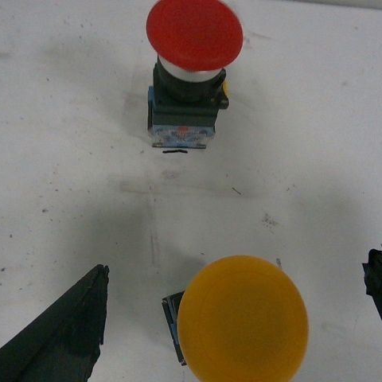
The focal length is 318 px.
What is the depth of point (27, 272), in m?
0.15
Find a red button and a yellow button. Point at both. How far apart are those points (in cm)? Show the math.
Red button: at (192, 33), depth ~ 12.1 cm
Yellow button: at (244, 319), depth ~ 8.6 cm
Gap across the image ~ 9.7 cm
Depth gap = 12.1 - 8.6 = 3.5 cm
Distance = sqrt(gap across the image**2 + depth gap**2) = sqrt(9.7**2 + 3.5**2) = 10.3 cm
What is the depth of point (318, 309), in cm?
16.8
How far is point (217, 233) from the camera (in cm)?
17.3
